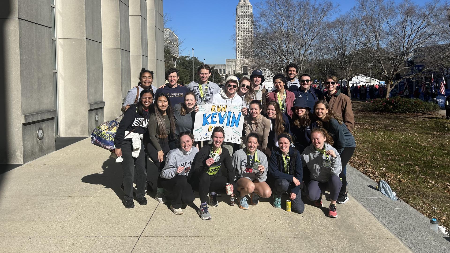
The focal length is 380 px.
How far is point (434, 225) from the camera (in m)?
5.109
